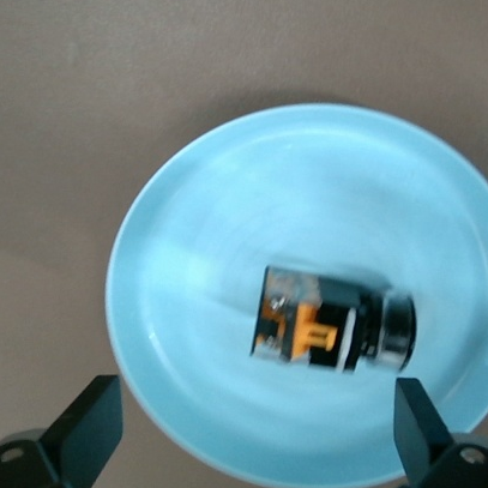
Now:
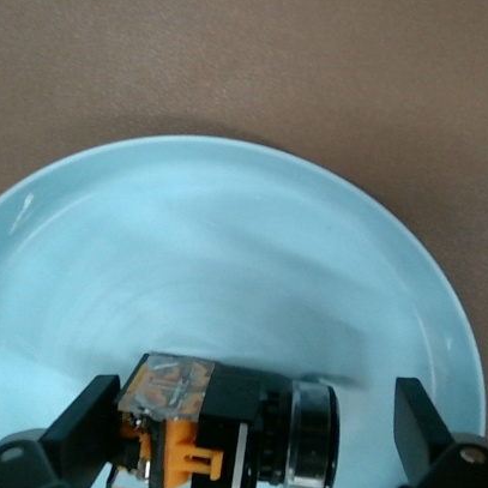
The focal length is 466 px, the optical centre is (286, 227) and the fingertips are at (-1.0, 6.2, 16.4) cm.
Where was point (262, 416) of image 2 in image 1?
[365, 305]
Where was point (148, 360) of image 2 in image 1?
[270, 271]
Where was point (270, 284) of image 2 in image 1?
[361, 214]
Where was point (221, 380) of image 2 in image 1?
[328, 285]
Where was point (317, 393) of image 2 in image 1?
[399, 298]
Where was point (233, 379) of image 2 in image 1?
[336, 285]
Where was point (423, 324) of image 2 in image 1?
[483, 246]
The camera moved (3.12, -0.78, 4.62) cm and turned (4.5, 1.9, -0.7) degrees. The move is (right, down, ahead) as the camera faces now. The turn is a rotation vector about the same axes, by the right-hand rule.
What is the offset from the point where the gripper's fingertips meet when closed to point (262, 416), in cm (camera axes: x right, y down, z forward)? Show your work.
In image 1: (365, 305)
Lens distortion: small
With the camera's turn undone = (365, 305) rotated by (-4.5, -1.9, 0.7) degrees = (349, 344)
Disparity in x = 349 − 262 = 87 px
Pixels from centre = 349 − 286 = 63 px
Depth = (focal length × move right − pixels from centre × move ahead) / disparity = (466 × 3.12 − 63 × 4.62) / 87 = (1453.92 − 291.06) / 87 = 1162.86 / 87 = 13.4 cm
Right of the camera = (x − centre x) × depth / focal length = (262 − 286) × 13.4 / 466 = -0.7 cm
Down from the camera = (y − centre y) × depth / focal length = (416 − 227) × 13.4 / 466 = 5.4 cm
From the fingertips = (right, down, depth) − fingertips = (-0.7, 5.4, 13.4) − (-1.0, 6.2, 16.4) = (0.3, -0.8, -3.0) cm
If I closed now, would that point be between the fingertips? maybe
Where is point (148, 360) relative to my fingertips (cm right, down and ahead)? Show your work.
In image 1: (270, 271)
Lens distortion: small
With the camera's turn undone = (270, 271) rotated by (-4.5, -1.9, 0.7) degrees = (253, 308)
Disparity in x = 253 − 148 = 105 px
Pixels from centre = 253 − 286 = -33 px
Depth = (focal length × move right − pixels from centre × move ahead) / disparity = (466 × 3.12 − (-33) × 4.62) / 105 = (1453.92 − (-152.46)) / 105 = 1606.38 / 105 = 15.3 cm
Right of the camera = (x − centre x) × depth / focal length = (148 − 286) × 15.3 / 466 = -4.5 cm
Down from the camera = (y − centre y) × depth / focal length = (360 − 227) × 15.3 / 466 = 4.4 cm
From the fingertips = (right, down, depth) − fingertips = (-4.5, 4.4, 15.3) − (-1.0, 6.2, 16.4) = (-3.5, -1.8, -1.1) cm
If I closed now, would that point be between the fingertips? no
